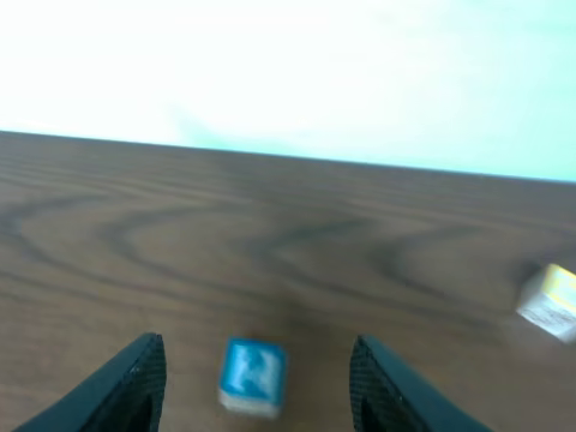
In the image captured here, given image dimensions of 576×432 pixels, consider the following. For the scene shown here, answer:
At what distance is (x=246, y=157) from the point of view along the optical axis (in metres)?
0.349

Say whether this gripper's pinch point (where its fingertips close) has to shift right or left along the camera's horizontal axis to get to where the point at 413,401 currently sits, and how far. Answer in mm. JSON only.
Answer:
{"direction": "right", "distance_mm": 29}

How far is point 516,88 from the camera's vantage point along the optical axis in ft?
1.046

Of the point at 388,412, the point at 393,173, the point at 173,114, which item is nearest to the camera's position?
the point at 388,412

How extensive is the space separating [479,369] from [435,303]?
0.048 meters

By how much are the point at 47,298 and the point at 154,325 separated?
0.245 feet

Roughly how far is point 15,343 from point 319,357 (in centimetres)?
18.8

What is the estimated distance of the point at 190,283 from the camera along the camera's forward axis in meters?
0.265

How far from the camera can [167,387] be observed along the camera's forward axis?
22.2 cm

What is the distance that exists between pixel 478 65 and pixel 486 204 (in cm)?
11.7

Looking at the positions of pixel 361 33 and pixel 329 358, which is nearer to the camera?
pixel 329 358

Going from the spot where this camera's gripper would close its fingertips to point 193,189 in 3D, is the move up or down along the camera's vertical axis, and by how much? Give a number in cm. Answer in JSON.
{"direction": "up", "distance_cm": 5.6}

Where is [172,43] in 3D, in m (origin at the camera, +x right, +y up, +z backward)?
(-0.089, 0.132, -0.292)

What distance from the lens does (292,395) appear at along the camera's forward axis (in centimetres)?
23.0

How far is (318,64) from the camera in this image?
304mm

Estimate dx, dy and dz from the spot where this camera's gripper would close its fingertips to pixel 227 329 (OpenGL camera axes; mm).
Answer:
(-30, -39, -154)

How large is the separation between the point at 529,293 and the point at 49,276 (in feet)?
1.101

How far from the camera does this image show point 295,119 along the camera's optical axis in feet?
1.122

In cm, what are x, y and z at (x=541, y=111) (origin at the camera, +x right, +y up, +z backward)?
(20.5, 8.5, -33.3)

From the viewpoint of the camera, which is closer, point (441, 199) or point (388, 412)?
point (388, 412)

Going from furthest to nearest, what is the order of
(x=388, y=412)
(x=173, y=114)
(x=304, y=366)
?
(x=173, y=114) > (x=304, y=366) > (x=388, y=412)

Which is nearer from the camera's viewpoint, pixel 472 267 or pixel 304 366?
pixel 304 366

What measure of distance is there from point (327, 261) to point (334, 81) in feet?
0.469

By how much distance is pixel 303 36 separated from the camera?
0.948 feet

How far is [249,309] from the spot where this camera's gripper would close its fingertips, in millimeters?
168

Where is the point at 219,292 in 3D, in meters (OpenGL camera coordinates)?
(-0.048, -0.052, -0.264)

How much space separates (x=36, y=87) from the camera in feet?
1.049
